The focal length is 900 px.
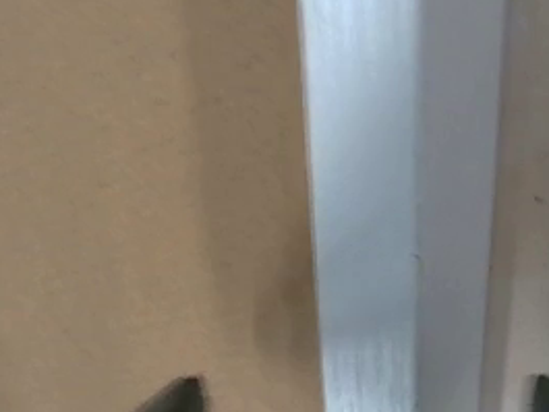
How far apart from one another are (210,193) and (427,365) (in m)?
0.047

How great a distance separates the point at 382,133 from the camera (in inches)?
4.60

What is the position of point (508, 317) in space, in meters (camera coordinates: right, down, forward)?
(0.040, 0.019, 0.148)

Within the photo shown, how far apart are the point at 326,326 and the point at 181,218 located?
39 millimetres

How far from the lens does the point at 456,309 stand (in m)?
0.136

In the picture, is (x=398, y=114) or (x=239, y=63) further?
(x=239, y=63)

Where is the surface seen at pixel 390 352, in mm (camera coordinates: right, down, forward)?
(18, 22, 134)

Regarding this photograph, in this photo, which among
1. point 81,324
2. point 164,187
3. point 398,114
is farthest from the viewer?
point 81,324

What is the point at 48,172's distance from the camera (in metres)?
0.183

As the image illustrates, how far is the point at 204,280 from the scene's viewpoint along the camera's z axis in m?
0.167

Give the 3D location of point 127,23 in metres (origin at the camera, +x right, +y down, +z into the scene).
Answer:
(-0.023, -0.029, 0.151)

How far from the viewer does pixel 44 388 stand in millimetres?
226

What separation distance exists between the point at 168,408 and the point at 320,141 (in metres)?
0.042

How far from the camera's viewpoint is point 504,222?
0.141 m

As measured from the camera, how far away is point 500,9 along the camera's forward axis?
0.401 ft

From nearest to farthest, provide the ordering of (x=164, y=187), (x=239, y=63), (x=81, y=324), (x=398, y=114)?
(x=398, y=114) → (x=239, y=63) → (x=164, y=187) → (x=81, y=324)

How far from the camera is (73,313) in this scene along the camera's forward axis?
0.203 metres

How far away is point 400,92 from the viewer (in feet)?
0.373

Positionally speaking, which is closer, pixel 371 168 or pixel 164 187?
pixel 371 168

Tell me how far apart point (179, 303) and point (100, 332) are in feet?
0.102
